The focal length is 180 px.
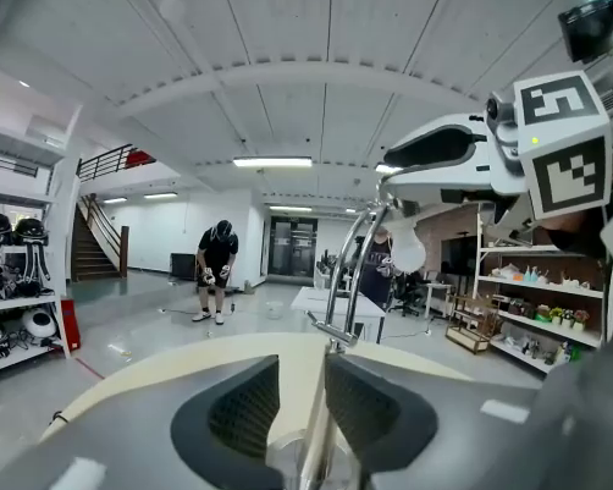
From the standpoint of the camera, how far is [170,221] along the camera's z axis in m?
4.305

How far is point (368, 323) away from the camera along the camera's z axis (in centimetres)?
109.3

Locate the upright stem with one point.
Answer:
[314, 441]

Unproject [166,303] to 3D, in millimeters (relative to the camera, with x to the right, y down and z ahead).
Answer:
(-2764, 1097, 2977)

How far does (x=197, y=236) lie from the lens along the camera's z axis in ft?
14.297

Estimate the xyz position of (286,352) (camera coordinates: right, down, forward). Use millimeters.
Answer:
(-69, 367, 562)

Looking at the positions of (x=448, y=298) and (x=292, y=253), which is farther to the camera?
(x=292, y=253)

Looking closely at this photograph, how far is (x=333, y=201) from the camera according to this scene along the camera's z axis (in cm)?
514.6

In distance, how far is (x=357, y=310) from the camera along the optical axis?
1.149 metres

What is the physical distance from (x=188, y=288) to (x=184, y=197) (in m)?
2.473

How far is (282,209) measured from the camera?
5.040m

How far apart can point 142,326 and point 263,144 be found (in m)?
3.412

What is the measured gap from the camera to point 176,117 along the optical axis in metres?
2.092

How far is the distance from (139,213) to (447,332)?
7.745 meters

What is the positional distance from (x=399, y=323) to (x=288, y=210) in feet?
12.654

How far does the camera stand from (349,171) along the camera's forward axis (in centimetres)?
368.8

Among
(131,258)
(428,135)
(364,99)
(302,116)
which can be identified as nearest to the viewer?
(428,135)

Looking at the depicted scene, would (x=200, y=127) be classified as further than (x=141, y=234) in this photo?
No
